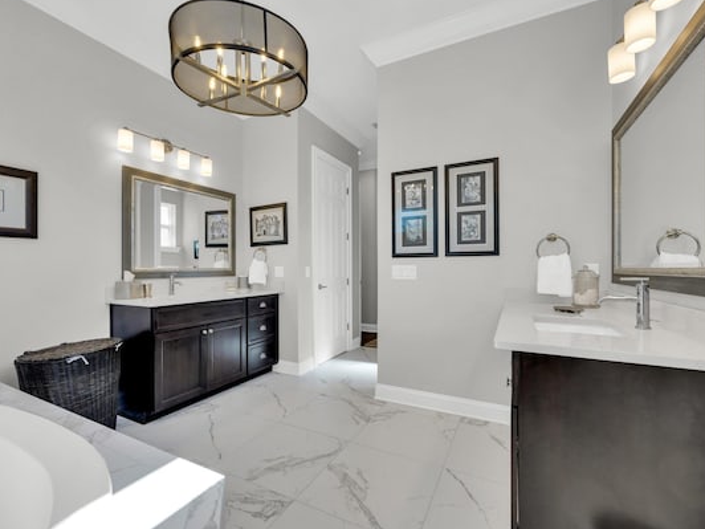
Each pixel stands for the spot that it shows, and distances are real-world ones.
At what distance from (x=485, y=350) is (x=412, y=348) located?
55 cm

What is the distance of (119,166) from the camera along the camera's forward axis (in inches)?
99.5

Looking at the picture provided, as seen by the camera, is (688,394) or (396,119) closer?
(688,394)

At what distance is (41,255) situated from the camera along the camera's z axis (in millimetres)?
2082

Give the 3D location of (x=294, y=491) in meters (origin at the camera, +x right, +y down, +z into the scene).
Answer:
(-0.28, 1.12, 1.59)

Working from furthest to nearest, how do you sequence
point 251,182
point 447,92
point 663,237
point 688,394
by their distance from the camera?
1. point 251,182
2. point 447,92
3. point 663,237
4. point 688,394

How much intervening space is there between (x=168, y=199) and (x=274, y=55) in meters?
2.00

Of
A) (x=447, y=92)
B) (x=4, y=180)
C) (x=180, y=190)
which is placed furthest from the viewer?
(x=180, y=190)

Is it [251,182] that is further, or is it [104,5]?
[251,182]

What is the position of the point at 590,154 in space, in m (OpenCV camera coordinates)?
(1.51, -0.70, 2.06)

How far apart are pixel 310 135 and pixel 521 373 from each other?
3.24 m

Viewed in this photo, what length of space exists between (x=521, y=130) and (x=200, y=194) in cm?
285

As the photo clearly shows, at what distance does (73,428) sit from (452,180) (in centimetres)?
248

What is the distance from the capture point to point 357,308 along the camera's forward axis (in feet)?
15.0

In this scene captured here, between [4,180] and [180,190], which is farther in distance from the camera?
[180,190]

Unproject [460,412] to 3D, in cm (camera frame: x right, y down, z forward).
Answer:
(80, 110, 241)

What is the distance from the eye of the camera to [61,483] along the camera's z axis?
70 cm

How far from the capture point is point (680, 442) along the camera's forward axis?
860mm

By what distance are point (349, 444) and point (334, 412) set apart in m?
0.46

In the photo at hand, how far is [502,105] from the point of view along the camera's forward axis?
231cm

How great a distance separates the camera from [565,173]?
83.7 inches

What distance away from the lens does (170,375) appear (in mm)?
2364

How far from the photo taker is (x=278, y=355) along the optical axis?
11.4 feet
